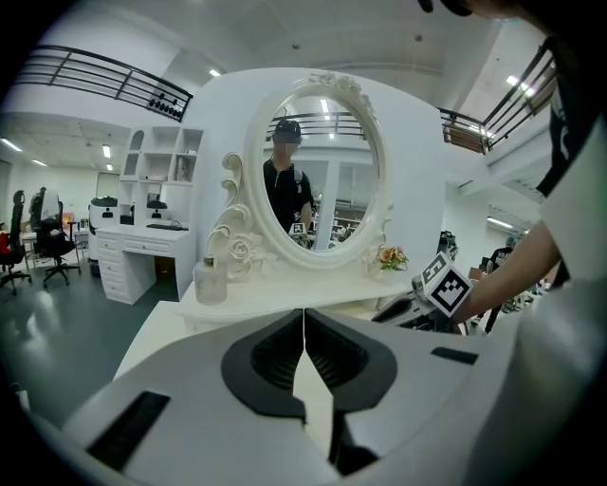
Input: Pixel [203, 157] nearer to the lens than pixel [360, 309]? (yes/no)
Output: no
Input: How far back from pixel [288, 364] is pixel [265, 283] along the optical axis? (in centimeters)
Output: 30.8 cm
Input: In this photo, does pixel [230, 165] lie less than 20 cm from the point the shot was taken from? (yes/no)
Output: no
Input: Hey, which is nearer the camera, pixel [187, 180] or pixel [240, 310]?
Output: pixel [240, 310]
